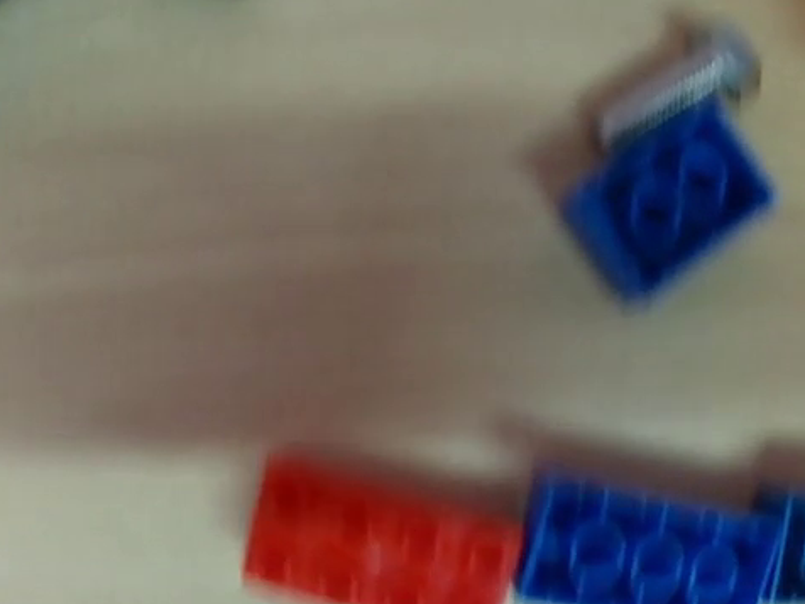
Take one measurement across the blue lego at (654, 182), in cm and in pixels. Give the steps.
Real span ≈ 3.3 cm
Endpoints: (627, 144), (704, 252)
Span in pixels = √((704 − 627)² + (252 − 144)²) = 133 px
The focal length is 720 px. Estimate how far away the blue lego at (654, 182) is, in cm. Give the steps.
Distance from the camera = focal length × real span ÷ span in pixels = 720 × 3.3 ÷ 133 = 17.9 cm
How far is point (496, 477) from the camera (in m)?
0.183
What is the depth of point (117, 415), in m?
0.170
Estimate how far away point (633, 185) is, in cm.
16.9
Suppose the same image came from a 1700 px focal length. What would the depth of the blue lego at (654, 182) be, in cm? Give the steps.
Distance from the camera = focal length × real span ÷ span in pixels = 1700 × 3.3 ÷ 133 = 42.2 cm
